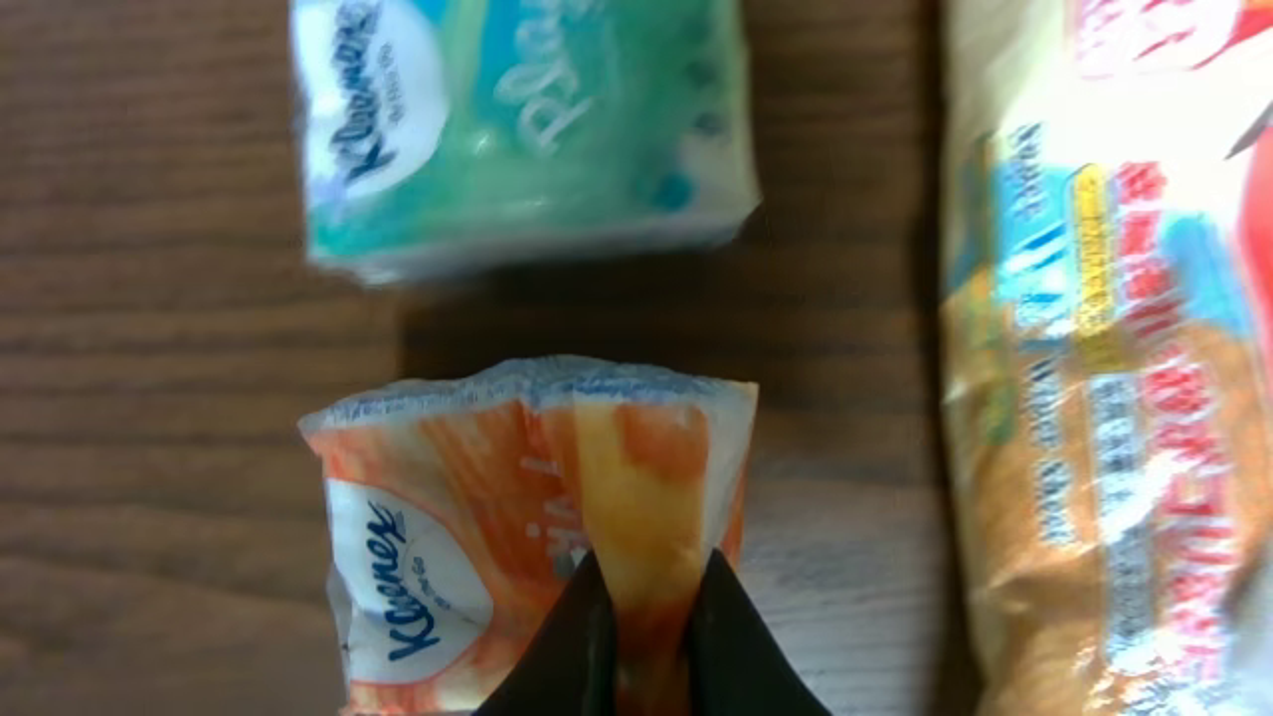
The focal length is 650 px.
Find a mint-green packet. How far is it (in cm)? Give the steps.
Pixel: (528, 130)
Opposite edges: (304, 144), (746, 112)
Size in the image = √((746 - 304)² + (144 - 112)²) = 443 px
Actual size ≈ 7.0 cm
Distance from the camera = focal length · actual size / size in the image = 650 · 7.0 / 443 = 10.3 cm
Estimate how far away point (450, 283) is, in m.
0.129
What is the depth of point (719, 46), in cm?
9.7
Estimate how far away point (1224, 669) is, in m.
0.090
